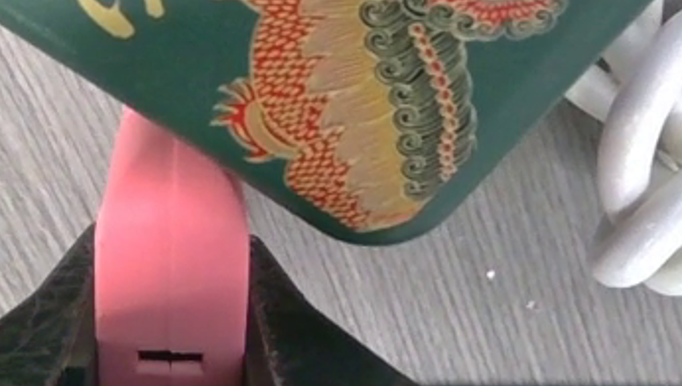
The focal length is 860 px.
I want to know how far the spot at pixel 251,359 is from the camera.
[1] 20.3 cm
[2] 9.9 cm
2
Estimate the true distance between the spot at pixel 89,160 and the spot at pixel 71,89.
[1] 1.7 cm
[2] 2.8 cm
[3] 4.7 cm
1
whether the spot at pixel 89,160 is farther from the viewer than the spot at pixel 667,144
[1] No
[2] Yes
2
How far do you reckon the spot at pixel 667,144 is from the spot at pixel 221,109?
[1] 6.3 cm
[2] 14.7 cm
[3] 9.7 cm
3
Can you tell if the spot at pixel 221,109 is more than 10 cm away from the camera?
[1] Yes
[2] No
2
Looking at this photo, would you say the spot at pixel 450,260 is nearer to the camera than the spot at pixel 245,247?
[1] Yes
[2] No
2
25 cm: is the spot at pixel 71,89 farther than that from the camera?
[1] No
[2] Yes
1
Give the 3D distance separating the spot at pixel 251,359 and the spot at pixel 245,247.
1.5 cm
